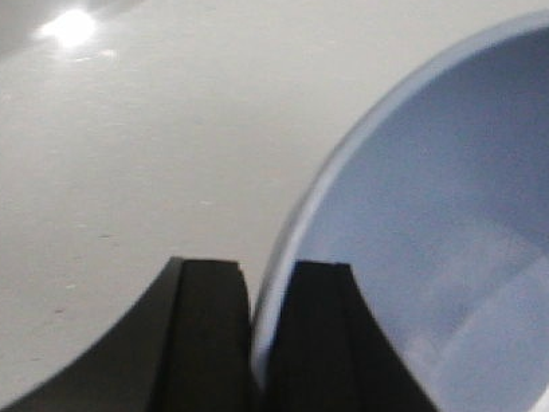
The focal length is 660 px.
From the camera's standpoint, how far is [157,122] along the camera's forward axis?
11.94 inches

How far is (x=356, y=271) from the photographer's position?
0.148 meters

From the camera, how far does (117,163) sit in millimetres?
301

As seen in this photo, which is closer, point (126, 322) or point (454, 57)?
point (126, 322)

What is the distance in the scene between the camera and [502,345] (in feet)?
0.540

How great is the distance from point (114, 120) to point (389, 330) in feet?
0.629

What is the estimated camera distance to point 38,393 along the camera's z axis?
77 mm

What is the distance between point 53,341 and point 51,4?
0.519ft

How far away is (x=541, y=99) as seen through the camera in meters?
0.143

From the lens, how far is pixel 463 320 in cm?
16.2

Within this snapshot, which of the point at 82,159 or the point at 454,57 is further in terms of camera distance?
the point at 82,159

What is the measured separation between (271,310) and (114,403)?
0.112 feet

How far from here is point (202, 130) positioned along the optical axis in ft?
0.991

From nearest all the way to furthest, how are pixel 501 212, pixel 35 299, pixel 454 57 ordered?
pixel 454 57, pixel 501 212, pixel 35 299

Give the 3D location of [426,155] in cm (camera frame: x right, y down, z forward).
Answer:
(3.3, -1.1, 14.5)

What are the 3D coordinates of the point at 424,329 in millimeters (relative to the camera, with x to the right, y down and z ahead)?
(36, 29, 160)

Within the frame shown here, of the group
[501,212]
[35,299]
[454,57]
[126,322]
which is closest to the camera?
[126,322]

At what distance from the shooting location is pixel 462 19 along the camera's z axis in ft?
1.009

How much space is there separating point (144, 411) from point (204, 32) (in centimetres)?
25.6

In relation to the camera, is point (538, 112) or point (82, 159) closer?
point (538, 112)

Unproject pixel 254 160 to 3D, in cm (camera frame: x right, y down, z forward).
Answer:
(-0.9, -2.1, 30.0)

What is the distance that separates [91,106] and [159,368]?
0.794 ft

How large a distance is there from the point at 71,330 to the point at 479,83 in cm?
21.9
